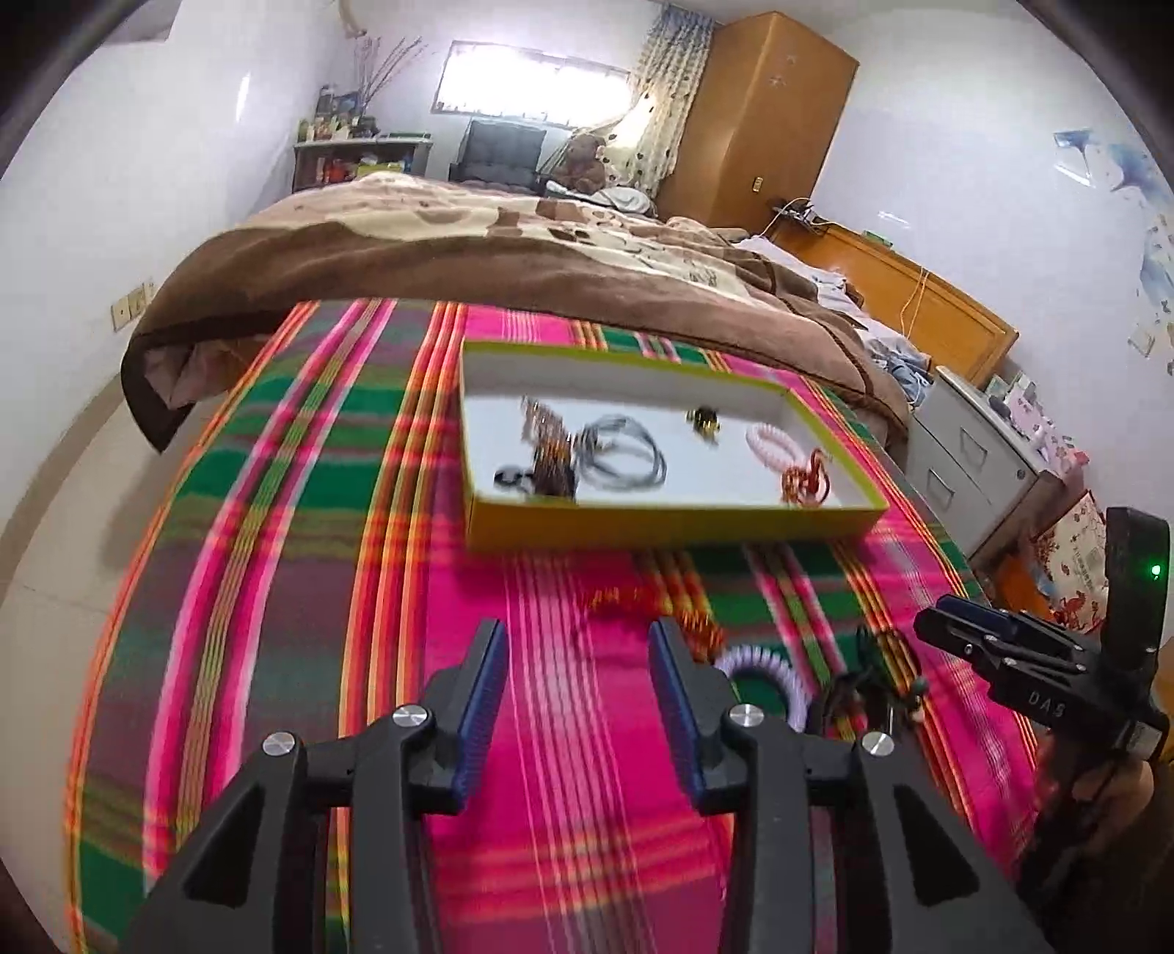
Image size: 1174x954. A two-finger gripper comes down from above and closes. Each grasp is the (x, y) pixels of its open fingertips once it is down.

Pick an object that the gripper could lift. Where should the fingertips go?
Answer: [[671, 422], [732, 430]]

